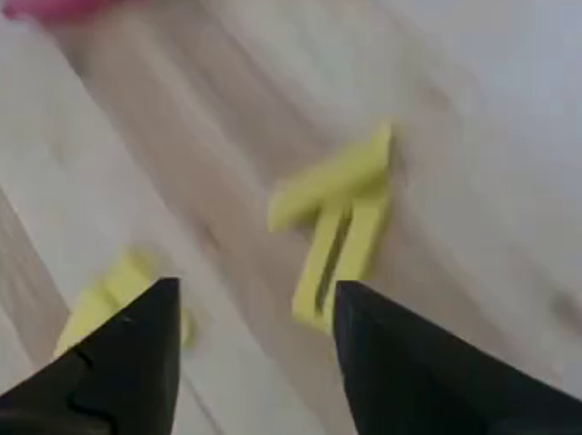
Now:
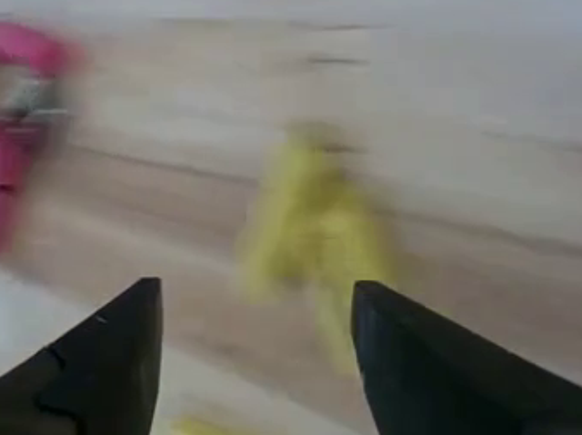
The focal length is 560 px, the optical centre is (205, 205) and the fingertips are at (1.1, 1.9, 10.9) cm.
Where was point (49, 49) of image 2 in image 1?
out of view
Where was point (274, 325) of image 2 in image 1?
[266, 250]
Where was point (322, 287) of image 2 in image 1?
[322, 247]
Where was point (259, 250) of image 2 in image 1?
[295, 199]
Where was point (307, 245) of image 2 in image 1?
[336, 214]
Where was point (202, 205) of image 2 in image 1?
[269, 125]
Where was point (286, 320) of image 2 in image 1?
[278, 252]
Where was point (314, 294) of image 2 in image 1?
[310, 247]
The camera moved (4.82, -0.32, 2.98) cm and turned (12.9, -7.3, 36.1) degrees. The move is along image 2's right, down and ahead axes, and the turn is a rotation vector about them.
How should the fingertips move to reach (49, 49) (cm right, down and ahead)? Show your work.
Match in image 1: out of view, so can't triangulate
Depth by eye ≈ 23.7 cm
Right of the camera = (x - centre x) × depth / focal length = (49 - 205) × 23.7 / 560 = -6.6 cm
Down from the camera = (y - centre y) × depth / focal length = (49 - 205) × 23.7 / 560 = -6.6 cm
Offset = (right, down, depth) - fingertips = (-6.6, -6.6, 23.7) - (1.1, 1.9, 10.9) = (-7.7, -8.5, 12.8) cm
Would closing now pinch that exact spot? no
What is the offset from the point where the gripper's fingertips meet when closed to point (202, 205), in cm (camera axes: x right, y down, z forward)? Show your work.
Match in image 1: (269, 125)
Lens distortion: small
Corrected for the turn = (269, 125) rotated by (-12.9, 7.3, -36.1) degrees = (315, 199)
Parallax in x = 315 - 202 = 113 px
Pixels from centre = 315 - 205 = 110 px
Depth = (focal length × move right - pixels from centre × move ahead) / parallax = (560 × 4.82 - 110 × 2.98) / 113 = (2699.2 - 327.8) / 113 = 2371.4 / 113 = 21.0 cm
Right of the camera = (x - centre x) × depth / focal length = (202 - 205) × 21.0 / 560 = -0.1 cm
Down from the camera = (y - centre y) × depth / focal length = (205 - 205) × 21.0 / 560 = 0.0 cm
Offset = (right, down, depth) - fingertips = (-0.1, 0.0, 21.0) - (1.1, 1.9, 10.9) = (-1.2, -1.9, 10.1) cm
Would closing now pinch that exact spot? no
